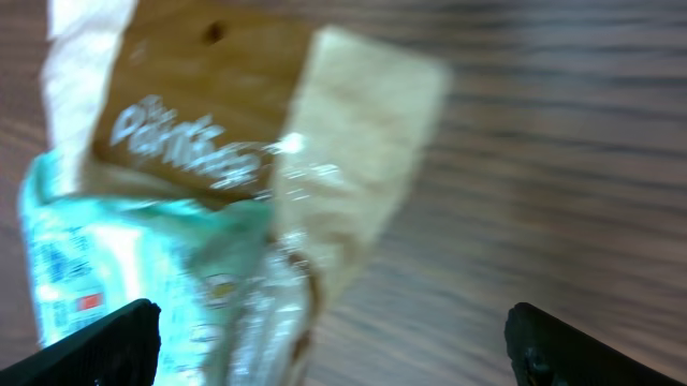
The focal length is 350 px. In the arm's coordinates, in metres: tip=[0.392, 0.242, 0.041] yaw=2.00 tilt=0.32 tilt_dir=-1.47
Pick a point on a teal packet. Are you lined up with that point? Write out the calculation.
Teal packet: at (122, 250)
Going straight down, the gripper lands at: (375, 244)
Gap right in the picture: about -0.069 m
Gap up in the picture: about 0.012 m
Picture right, in the arm's axes = (cos(yaw), sin(yaw)) = (cos(2.00), sin(2.00)) = (-0.416, 0.909)
Picture up, in the arm's axes = (-sin(yaw), cos(yaw)) = (-0.909, -0.416)
Move = gap right * picture right + gap up * picture up = -0.069 * (-0.416, 0.909) + 0.012 * (-0.909, -0.416) = (0.018, -0.068) m
Target = tip + move = (0.392, 0.242) + (0.018, -0.068) = (0.410, 0.174) m
Length of the move = sqrt(0.018^2 + (-0.068)^2) = 0.070 m
Lined up (within 0.02 m)? 0.070 >= 0.02, so no
